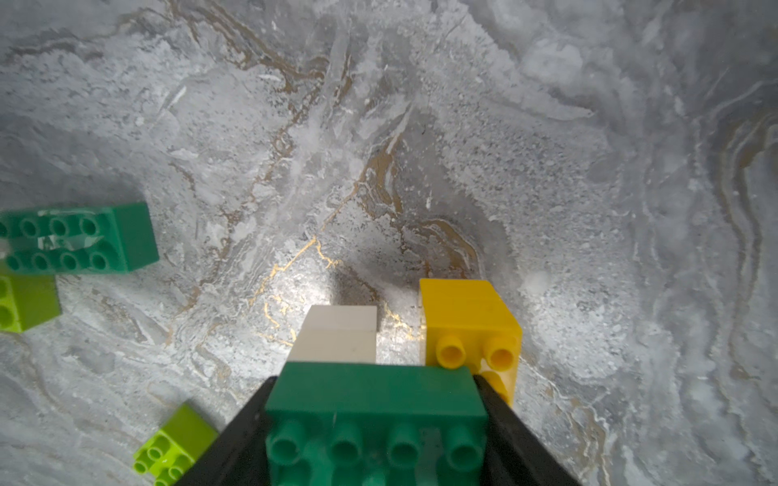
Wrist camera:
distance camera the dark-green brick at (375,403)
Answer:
2.9 in
